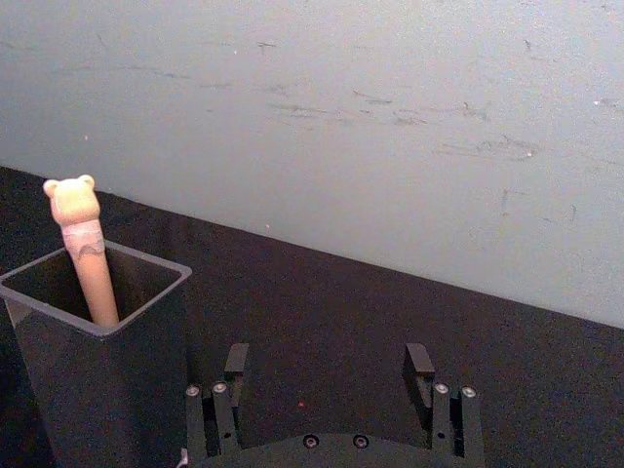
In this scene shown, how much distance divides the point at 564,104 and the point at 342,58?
0.673ft

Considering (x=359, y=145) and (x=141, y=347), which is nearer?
(x=141, y=347)

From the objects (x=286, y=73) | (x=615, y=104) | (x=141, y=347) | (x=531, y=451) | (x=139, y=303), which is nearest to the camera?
(x=141, y=347)

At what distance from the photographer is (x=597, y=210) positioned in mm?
355

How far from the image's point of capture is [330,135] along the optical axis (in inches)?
16.41

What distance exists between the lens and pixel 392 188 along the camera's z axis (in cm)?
41.5

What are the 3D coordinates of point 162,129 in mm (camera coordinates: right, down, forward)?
(-188, -134, 487)

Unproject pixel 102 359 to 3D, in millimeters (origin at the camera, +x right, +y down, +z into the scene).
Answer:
(-74, 45, 137)

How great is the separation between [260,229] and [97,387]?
35.5 centimetres

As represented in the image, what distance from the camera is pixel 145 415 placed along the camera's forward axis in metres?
0.167

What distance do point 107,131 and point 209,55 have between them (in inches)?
7.73

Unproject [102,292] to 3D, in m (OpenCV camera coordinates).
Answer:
(-0.097, 0.027, 0.180)

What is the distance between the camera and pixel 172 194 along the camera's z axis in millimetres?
524

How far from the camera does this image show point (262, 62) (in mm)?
410

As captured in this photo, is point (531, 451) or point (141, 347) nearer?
point (141, 347)

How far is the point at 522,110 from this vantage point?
1.131 feet

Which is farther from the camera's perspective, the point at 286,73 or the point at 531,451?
the point at 286,73

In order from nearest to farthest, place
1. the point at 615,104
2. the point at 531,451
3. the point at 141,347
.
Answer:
1. the point at 141,347
2. the point at 531,451
3. the point at 615,104

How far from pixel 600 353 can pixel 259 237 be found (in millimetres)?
366

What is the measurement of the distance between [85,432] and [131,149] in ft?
1.398

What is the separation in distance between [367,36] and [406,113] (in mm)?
82

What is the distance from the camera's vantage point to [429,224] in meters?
0.417

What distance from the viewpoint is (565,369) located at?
322 mm
